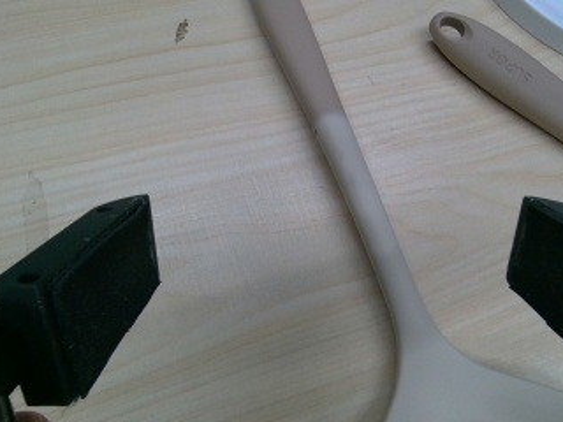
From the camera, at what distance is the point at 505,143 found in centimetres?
17.9

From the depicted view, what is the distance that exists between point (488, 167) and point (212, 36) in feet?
0.510

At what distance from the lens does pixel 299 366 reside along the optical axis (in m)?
0.147

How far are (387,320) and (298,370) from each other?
4.1cm

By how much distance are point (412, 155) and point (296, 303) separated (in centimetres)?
8.8

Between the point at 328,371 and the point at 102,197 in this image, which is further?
the point at 102,197

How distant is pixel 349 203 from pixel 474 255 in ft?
0.197

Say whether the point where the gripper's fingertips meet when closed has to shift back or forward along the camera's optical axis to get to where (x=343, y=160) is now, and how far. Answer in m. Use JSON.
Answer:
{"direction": "forward", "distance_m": 0.047}

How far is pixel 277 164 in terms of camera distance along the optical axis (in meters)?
0.178

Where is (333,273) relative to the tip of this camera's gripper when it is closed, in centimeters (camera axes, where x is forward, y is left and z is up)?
(4.8, -0.5, -2.0)

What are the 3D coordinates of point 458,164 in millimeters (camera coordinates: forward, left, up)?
(176, -84, 22)

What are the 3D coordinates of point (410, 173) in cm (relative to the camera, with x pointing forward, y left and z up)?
(17.4, -6.0, 1.8)

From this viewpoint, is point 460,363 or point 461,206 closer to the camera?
point 460,363

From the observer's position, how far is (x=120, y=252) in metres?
0.082

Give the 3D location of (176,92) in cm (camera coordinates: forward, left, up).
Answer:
(19.2, 5.2, 5.9)

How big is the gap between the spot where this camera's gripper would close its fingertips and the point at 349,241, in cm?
5.5

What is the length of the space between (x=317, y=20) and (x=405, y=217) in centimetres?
11.9

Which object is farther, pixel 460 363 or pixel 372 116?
pixel 372 116

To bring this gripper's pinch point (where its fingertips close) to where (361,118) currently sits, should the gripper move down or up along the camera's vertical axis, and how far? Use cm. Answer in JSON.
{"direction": "up", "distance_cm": 5.2}

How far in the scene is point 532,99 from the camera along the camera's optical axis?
173mm

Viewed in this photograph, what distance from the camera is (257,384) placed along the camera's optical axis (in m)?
0.145

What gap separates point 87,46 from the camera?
202mm

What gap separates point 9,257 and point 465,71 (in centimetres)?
22.8

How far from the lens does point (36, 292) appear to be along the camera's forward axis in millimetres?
61

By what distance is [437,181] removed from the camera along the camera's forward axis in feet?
0.566
